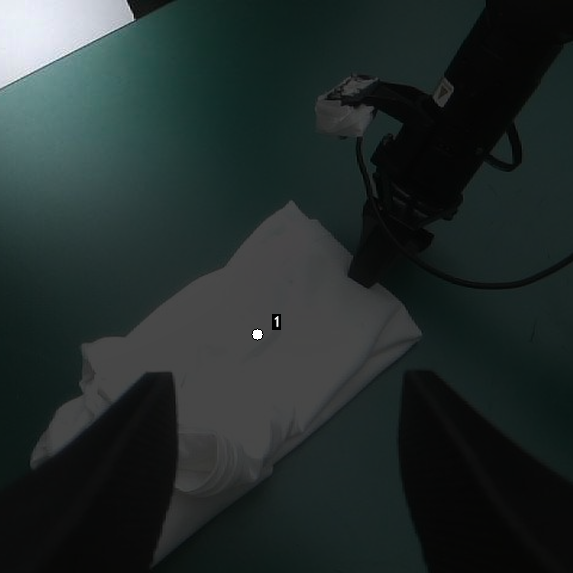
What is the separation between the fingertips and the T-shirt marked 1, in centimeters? The T-shirt marked 1 is 35.6cm away.
